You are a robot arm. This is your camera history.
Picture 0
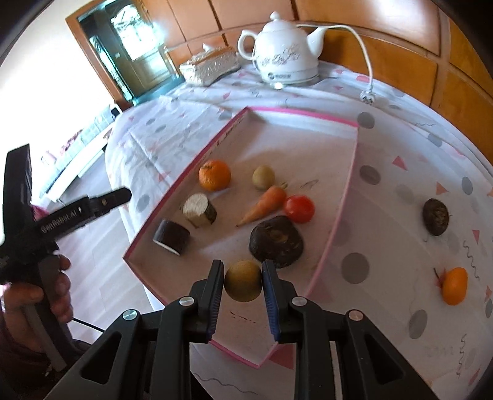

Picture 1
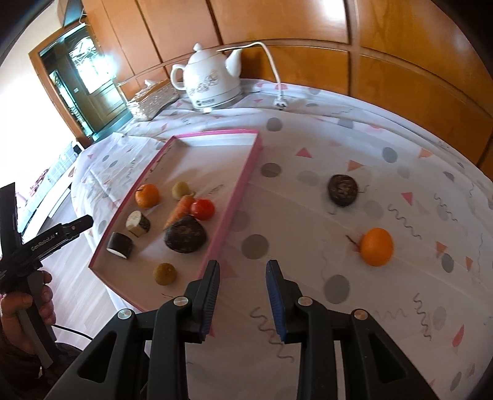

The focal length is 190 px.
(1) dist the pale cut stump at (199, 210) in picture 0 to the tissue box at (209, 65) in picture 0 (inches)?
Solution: Around 20.7 inches, point to point.
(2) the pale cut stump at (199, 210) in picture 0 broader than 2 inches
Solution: no
